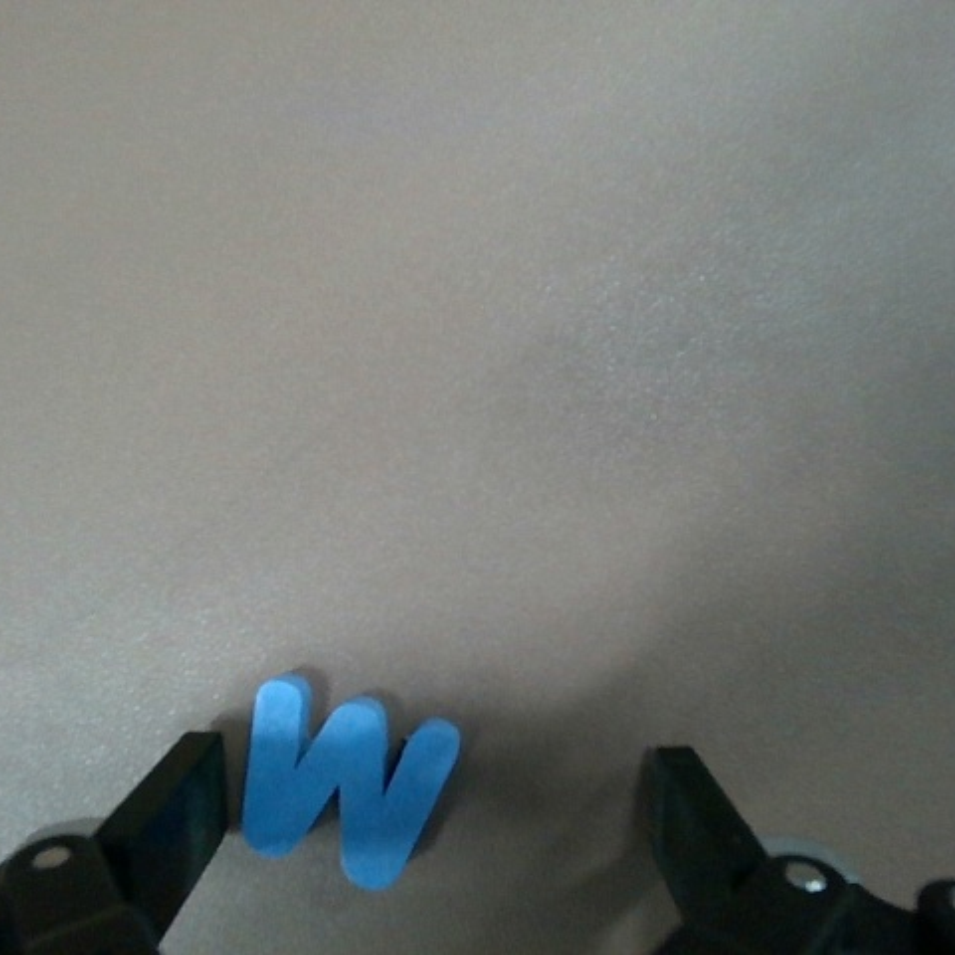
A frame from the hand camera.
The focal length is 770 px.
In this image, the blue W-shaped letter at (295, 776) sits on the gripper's left.
